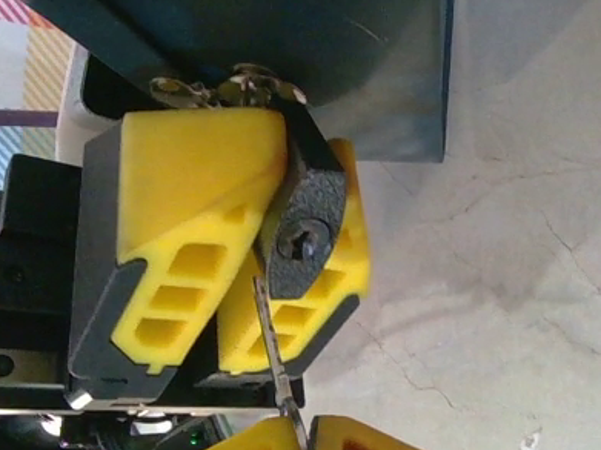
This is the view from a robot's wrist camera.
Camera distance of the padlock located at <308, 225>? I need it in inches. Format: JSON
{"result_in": 4.5}

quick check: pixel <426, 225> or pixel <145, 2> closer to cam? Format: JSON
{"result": "pixel <145, 2>"}

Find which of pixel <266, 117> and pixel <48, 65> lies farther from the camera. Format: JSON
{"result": "pixel <48, 65>"}

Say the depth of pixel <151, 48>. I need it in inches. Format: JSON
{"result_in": 5.2}

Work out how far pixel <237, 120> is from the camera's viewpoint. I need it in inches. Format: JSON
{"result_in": 4.7}

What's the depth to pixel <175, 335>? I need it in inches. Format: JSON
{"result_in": 5.4}

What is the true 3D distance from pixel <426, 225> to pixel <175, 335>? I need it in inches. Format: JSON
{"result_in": 5.1}

